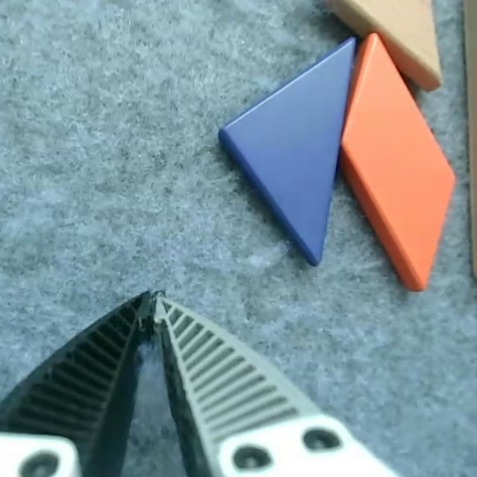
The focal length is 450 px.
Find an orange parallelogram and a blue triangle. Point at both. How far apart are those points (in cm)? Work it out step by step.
Orange parallelogram: pixel (394, 168), depth ≈ 12.7 cm
Blue triangle: pixel (298, 164), depth ≈ 12.4 cm
Gap across the image ≈ 2.8 cm
Depth gap = 12.7 - 12.4 = 0.3 cm
Total distance = sqrt(gap across the image^2 + depth gap^2) = sqrt(2.8^2 + 0.3^2) = 2.8 cm
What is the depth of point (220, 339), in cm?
10.4
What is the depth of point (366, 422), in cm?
13.2
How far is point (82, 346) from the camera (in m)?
0.103
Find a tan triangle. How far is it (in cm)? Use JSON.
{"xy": [394, 29], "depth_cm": 12.7}
